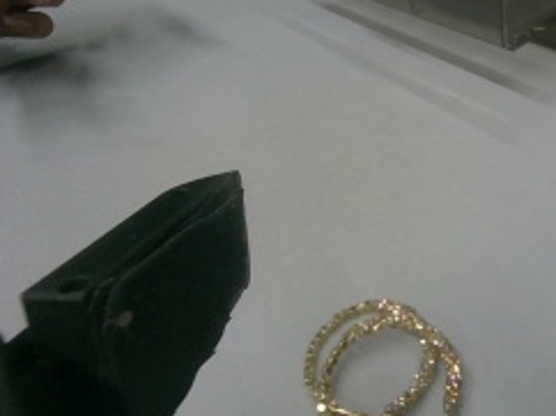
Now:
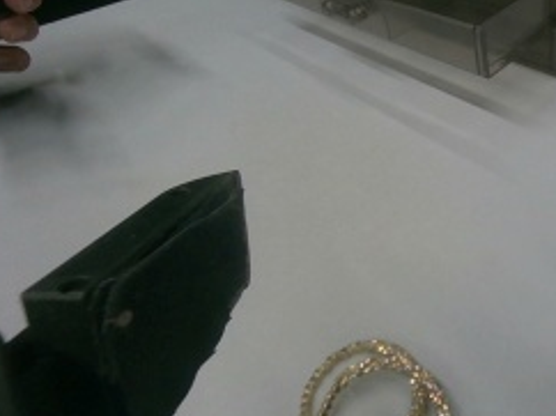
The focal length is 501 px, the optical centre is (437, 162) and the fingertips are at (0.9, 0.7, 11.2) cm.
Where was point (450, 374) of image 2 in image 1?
[462, 338]
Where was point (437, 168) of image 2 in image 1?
[456, 141]
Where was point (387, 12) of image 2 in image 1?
out of view
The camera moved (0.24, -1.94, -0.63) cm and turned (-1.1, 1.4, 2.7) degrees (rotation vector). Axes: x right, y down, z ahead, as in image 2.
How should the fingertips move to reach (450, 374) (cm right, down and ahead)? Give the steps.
Same point in image 1: (462, 338)
Lens distortion: small
Without the rotation = (462, 338) rotated by (1.1, -1.4, -2.7) degrees = (458, 326)
Parallax in y = 326 - 374 = -48 px
Pixels from centre = 326 - 162 = 164 px
Depth = (focal length · move down - pixels from centre · move ahead) / parallax = (501 · (-1.94) - 164 · (-0.63)) / (-48) = (-971.94 - (-103.32)) / (-48) = -868.62 / (-48) = 18.1 cm
Right of the camera = (x - centre x) · depth / focal length = (450 - 437) · 18.1 / 501 = 0.5 cm
Down from the camera = (y - centre y) · depth / focal length = (374 - 162) · 18.1 / 501 = 7.7 cm
Offset = (right, down, depth) - fingertips = (0.5, 7.7, 18.1) - (0.9, 0.7, 11.2) = (-0.4, 7.0, 6.9) cm
Is that point where the fingertips would close? no
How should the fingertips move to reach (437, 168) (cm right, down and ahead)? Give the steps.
Same point in image 1: (456, 141)
Lens distortion: small
Without the rotation = (456, 141) rotated by (1.1, -1.4, -2.7) degrees = (443, 131)
Parallax in y = 131 - 168 = -37 px
Pixels from centre = 131 - 162 = -31 px
Depth = (focal length · move down - pixels from centre · move ahead) / parallax = (501 · (-1.94) - (-31) · (-0.63)) / (-37) = (-971.94 - 19.53) / (-37) = -991.47 / (-37) = 26.8 cm
Right of the camera = (x - centre x) · depth / focal length = (437 - 437) · 26.8 / 501 = 0.0 cm
Down from the camera = (y - centre y) · depth / focal length = (168 - 162) · 26.8 / 501 = 0.3 cm
Offset = (right, down, depth) - fingertips = (0.0, 0.3, 26.8) - (0.9, 0.7, 11.2) = (-0.9, -0.4, 15.6) cm
Is that point where the fingertips would close? no
